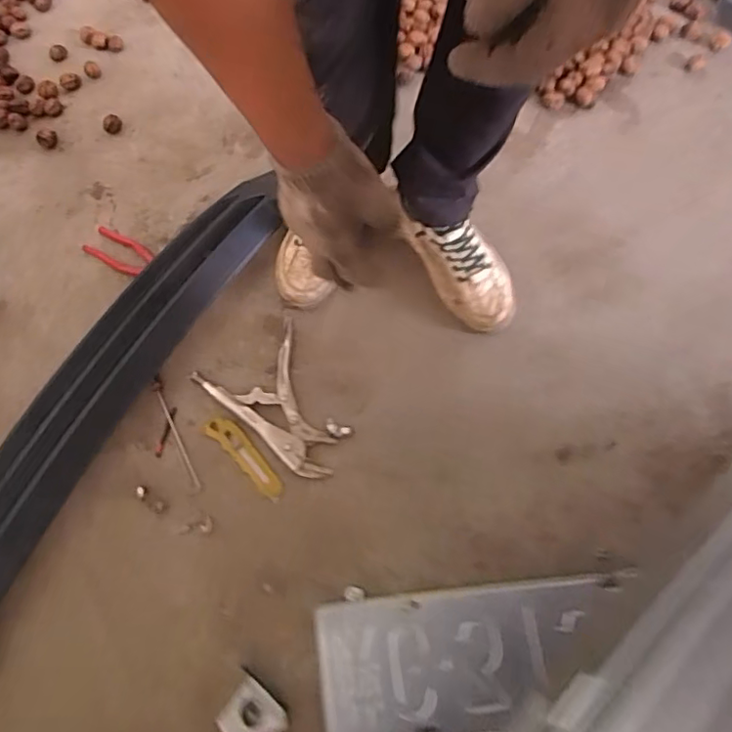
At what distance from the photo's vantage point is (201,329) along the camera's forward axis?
0.84m

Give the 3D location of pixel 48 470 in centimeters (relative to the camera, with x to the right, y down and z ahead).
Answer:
(-38.5, 12.2, 68.9)

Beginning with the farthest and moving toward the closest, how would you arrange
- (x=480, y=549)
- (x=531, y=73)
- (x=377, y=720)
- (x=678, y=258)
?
(x=678, y=258) → (x=480, y=549) → (x=377, y=720) → (x=531, y=73)

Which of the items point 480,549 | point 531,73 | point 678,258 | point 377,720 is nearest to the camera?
point 531,73

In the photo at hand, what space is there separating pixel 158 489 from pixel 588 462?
540 millimetres

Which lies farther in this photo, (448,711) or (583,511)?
(583,511)

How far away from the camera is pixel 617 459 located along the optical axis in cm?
77.6

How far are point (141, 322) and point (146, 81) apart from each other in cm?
51.4

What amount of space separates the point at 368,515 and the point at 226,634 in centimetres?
21.0

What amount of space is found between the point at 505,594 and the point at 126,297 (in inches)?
23.85

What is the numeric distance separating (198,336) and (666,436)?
636 mm

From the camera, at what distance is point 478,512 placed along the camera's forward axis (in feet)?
2.50

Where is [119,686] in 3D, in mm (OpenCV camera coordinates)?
(-278, 349, 683)

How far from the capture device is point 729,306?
0.87 metres

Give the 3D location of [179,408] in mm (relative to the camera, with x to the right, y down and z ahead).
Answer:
(-256, 52, 779)

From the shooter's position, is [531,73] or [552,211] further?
[552,211]

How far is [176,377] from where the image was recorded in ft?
2.60

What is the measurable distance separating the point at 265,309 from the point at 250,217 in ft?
0.46

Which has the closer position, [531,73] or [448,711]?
[531,73]

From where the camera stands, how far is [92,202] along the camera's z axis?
0.89m

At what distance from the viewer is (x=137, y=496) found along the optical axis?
74.1cm

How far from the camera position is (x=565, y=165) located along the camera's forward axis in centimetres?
94.1

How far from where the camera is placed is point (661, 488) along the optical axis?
2.477 ft
